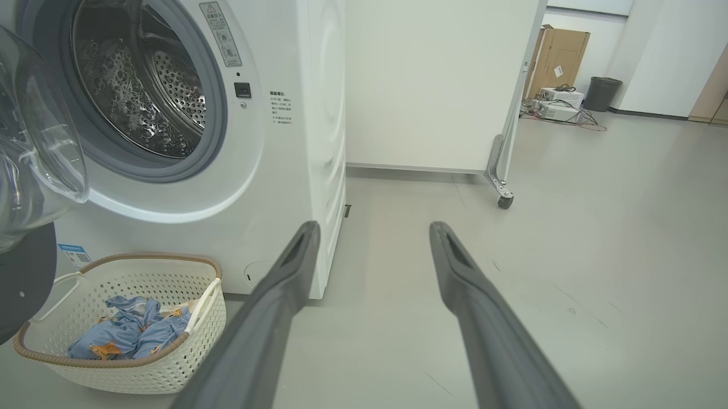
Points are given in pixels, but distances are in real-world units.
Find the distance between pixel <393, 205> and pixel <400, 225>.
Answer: Taking depth into account, pixel <393, 205> and pixel <400, 225> are 12.1 centimetres apart.
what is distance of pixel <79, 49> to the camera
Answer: The range from the camera to pixel <79, 49> is 45.7 centimetres.
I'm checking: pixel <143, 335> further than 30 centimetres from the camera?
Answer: yes
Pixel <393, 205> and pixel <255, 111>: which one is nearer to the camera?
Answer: Depth-wise, of pixel <393, 205> and pixel <255, 111>, the nearer is pixel <255, 111>.
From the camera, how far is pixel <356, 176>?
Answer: Pixel <356, 176> appears at a camera distance of 119.1 centimetres.
